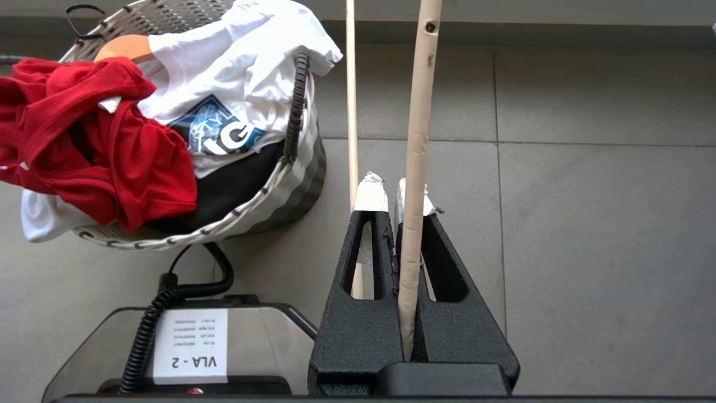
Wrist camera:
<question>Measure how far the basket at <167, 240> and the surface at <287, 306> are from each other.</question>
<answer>About 19.8 centimetres.</answer>
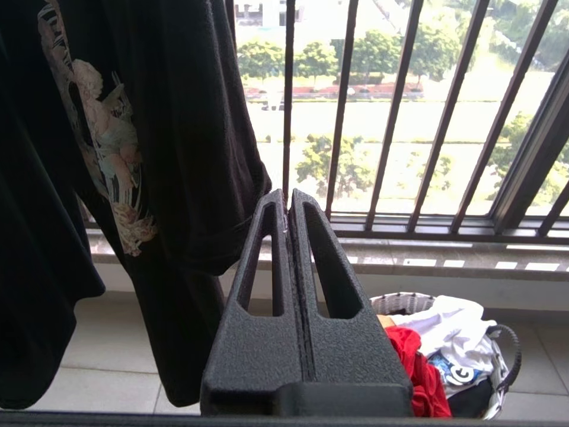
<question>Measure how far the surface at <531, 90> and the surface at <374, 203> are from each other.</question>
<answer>About 44.3 centimetres.</answer>
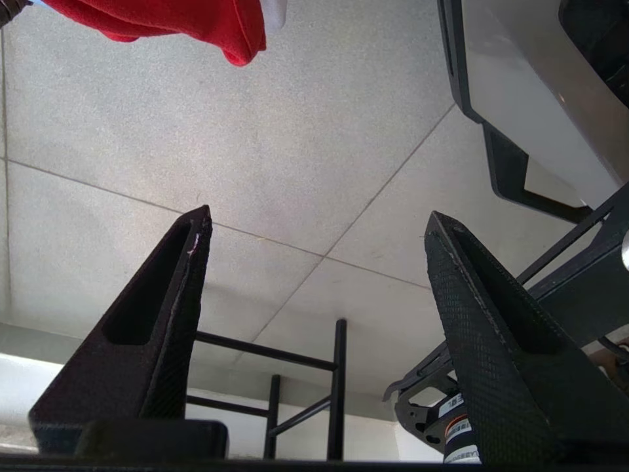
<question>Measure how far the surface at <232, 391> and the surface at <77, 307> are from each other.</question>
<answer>About 51.8 centimetres.</answer>
